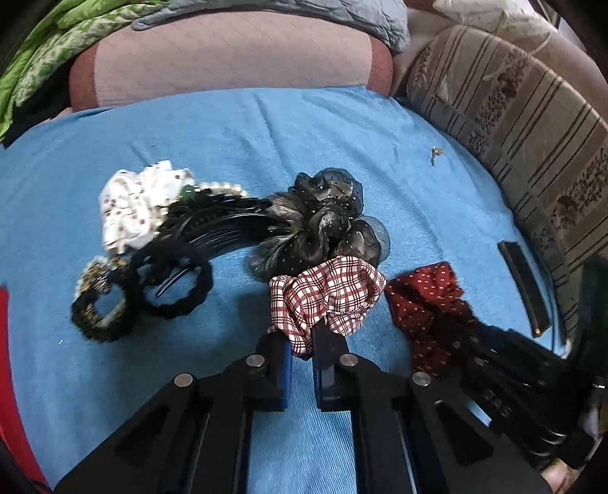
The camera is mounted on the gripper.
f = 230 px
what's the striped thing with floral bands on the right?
It looks like a patterned cushion.

Which has more distance from the camera: pixel (258,296) or pixel (482,139)?
pixel (482,139)

Depth-wise, which is further back, the dark gauze scrunchie at (323,224) or the checked scrunchie at (327,296)?
the dark gauze scrunchie

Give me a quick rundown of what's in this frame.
A black two-jaw gripper is over a blue cloth with several scrunchies and hair accessories on it, with cushions around the edges.

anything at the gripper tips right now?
Yes, the tips are at a red-and-white checked scrunchie.

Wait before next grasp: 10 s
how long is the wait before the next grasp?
10 s

